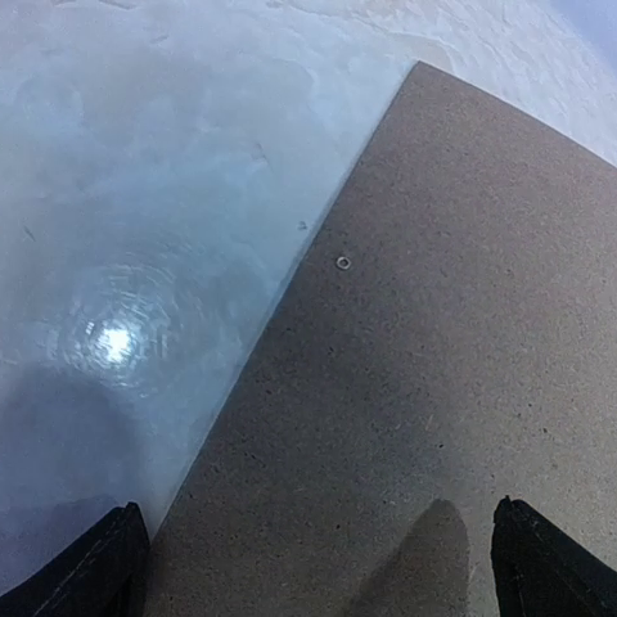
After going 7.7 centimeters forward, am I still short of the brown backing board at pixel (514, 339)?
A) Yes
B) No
B

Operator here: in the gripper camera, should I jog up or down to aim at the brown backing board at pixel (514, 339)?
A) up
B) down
A

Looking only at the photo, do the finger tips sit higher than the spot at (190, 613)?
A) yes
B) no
A

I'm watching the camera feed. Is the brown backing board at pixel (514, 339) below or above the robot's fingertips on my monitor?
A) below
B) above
B

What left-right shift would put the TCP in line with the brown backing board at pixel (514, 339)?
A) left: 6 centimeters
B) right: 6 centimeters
B

